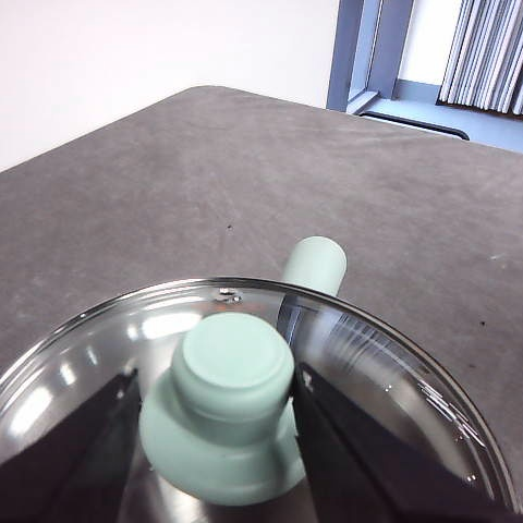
Question: How far apart sideways are the gripper tips and the lid @ column 376, row 365, and in what direction?
Answer: 0.055 m right

